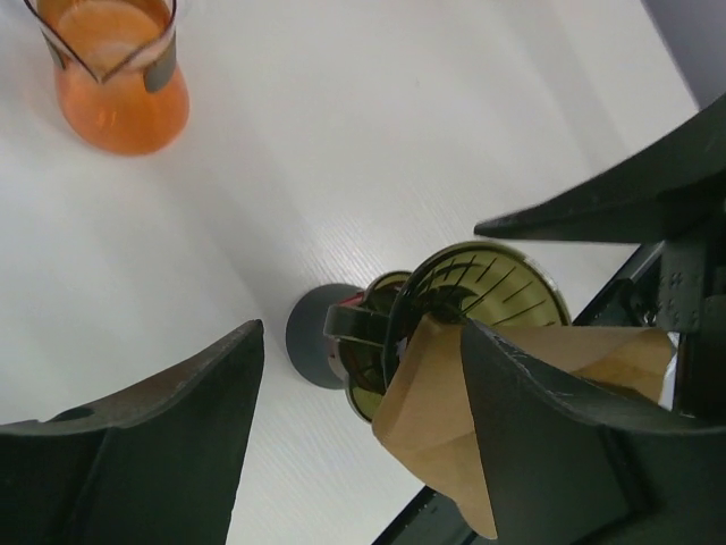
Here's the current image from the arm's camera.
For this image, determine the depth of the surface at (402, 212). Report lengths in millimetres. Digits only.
427
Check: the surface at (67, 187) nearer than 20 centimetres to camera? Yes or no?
No
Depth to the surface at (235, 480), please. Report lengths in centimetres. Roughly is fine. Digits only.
12
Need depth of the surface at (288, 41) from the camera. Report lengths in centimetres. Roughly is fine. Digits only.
40
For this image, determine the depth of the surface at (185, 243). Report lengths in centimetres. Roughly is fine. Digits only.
35
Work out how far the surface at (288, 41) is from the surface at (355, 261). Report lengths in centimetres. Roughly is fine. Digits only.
21
